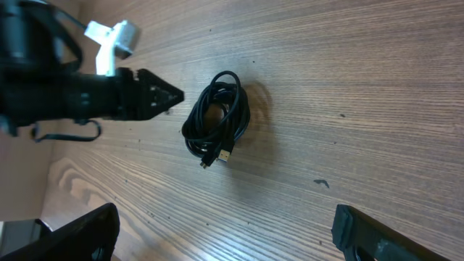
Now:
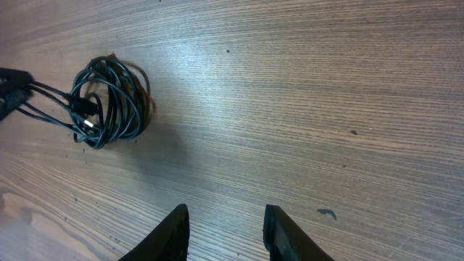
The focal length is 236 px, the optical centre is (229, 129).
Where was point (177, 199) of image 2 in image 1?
[204, 176]
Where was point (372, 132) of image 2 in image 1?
[356, 114]
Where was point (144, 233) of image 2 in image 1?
[176, 208]
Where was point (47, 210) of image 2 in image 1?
[102, 191]
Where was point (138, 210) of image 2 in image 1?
[173, 188]
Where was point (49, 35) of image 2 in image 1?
[130, 58]
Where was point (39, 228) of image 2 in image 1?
[94, 206]
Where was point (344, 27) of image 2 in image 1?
[336, 40]
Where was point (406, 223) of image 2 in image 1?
[384, 188]
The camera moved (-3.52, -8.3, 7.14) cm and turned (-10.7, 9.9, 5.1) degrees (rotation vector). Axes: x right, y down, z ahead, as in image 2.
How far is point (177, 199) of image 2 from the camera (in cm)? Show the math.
Match in image 1: (204, 176)
Lens distortion: small
Without the rotation = (204, 176) rotated by (10.7, -9.9, -5.1) degrees = (165, 136)
Parallax in y = 136 − 199 = -63 px
Pixels from centre = 136 − 129 = 7 px
Depth = (focal length × move down − pixels from centre × move ahead) / parallax = (236 × (-8.3) − 7 × 7.14) / (-63) = (-1958.8 − 49.98) / (-63) = -2008.78 / (-63) = 31.9 cm
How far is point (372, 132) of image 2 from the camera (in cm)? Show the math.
Match in image 1: (356, 114)
Lens distortion: small
Without the rotation = (356, 114) rotated by (10.7, -9.9, -5.1) degrees = (307, 62)
Parallax in y = 62 − 132 = -70 px
Pixels from centre = 62 − 129 = -67 px
Depth = (focal length × move down − pixels from centre × move ahead) / parallax = (236 × (-8.3) − (-67) × 7.14) / (-70) = (-1958.8 − (-478.38)) / (-70) = -1480.42 / (-70) = 21.1 cm
